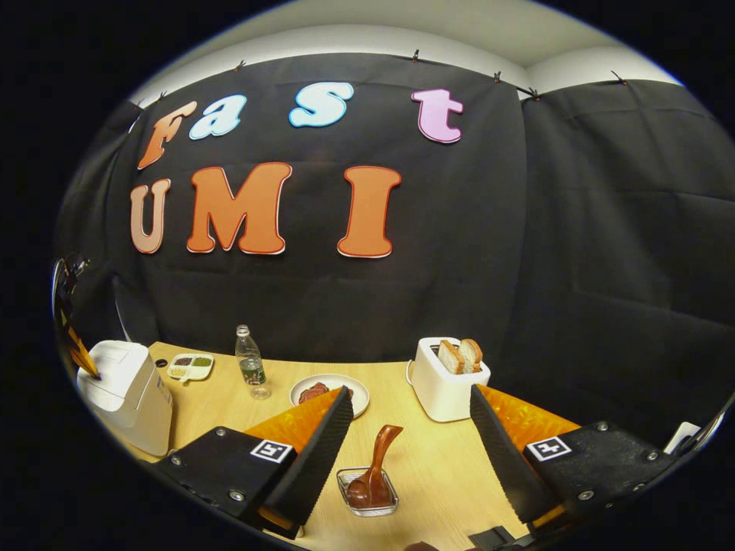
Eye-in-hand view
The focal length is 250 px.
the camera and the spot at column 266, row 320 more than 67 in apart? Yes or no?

No.

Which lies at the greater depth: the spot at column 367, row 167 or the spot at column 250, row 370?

The spot at column 367, row 167.

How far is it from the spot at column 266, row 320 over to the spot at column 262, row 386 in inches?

Roughly 11.0 in.

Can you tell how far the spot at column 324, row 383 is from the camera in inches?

Roughly 23.4 in.

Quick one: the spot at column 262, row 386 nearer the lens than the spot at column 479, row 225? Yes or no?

Yes.

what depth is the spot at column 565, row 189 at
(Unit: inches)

Roughly 20.6 in.

